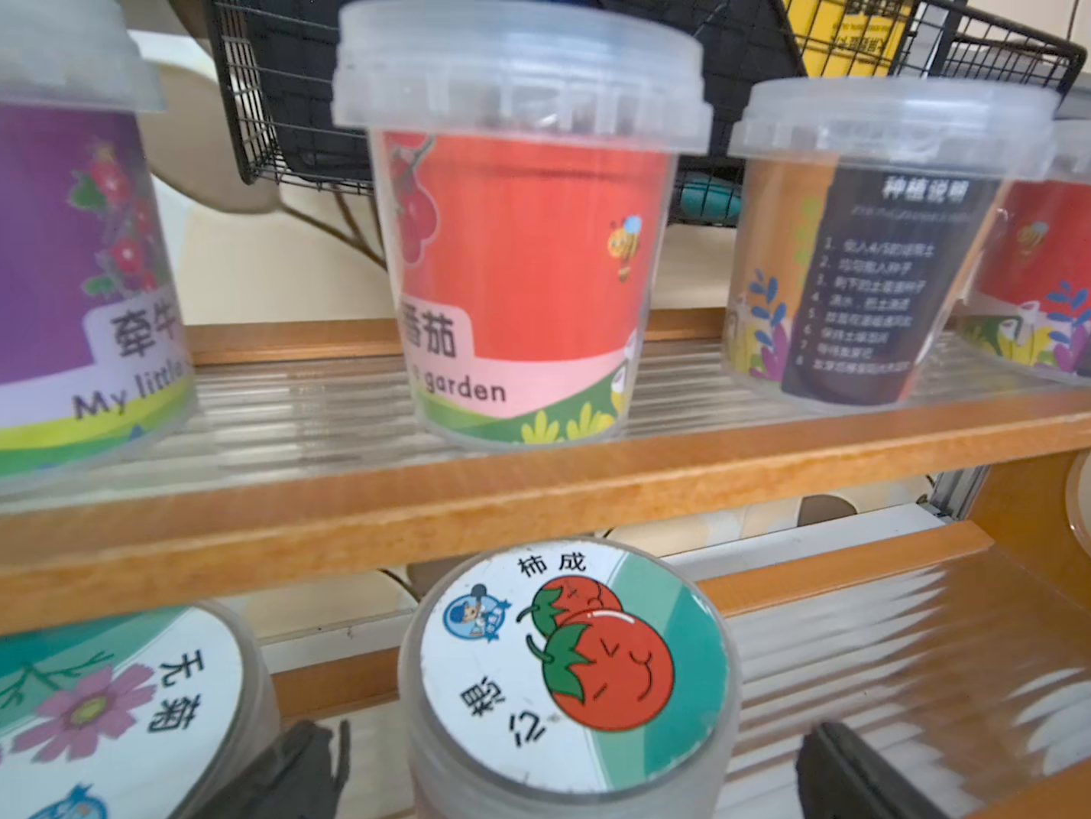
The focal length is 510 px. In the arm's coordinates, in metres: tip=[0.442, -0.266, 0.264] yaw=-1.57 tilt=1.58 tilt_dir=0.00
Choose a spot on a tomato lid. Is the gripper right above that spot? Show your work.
Tomato lid: pixel (568, 677)
Where the gripper would land: (567, 782)
Offset right in the image ≈ 0.000 m
Offset up in the image ≈ 0.022 m
Image right, in the arm's axes = (cos(yaw), sin(yaw)) = (cos(-1.57), sin(-1.57)) = (0.001, -1.000)
Image up, in the arm's axes = (-sin(yaw), cos(yaw)) = (1.000, 0.001)
Move = offset right × image right + offset up × image up = 0.000 × (0.001, -1.000) + 0.022 × (1.000, 0.001) = (0.022, 0.000) m
New position = tip + move = (0.442, -0.266) + (0.022, 0.000) = (0.464, -0.266) m
Distance to move = √(0.022² + 0.000²) = 0.022 m
Lined up (within 0.02 m)? 0.022 ≥ 0.02, so no
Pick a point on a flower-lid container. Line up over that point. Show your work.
Flower-lid container: pixel (38, 755)
Where the gripper would land: (567, 782)
Offset right in the image ≈ -0.101 m
Offset up in the image ≈ 0.000 m
Image right, in the arm's axes = (cos(yaw), sin(yaw)) = (cos(-1.57), sin(-1.57)) = (0.001, -1.000)
Image up, in the arm's axes = (-sin(yaw), cos(yaw)) = (1.000, 0.001)
Move = offset right × image right + offset up × image up = -0.101 × (0.001, -1.000) + 0.000 × (1.000, 0.001) = (0.000, 0.101) m
New position = tip + move = (0.442, -0.266) + (0.000, 0.101) = (0.442, -0.165) m
Distance to move = √(0.000² + 0.101²) = 0.101 m
Lined up already (within 0.02 m)? 0.101 ≥ 0.02, so no
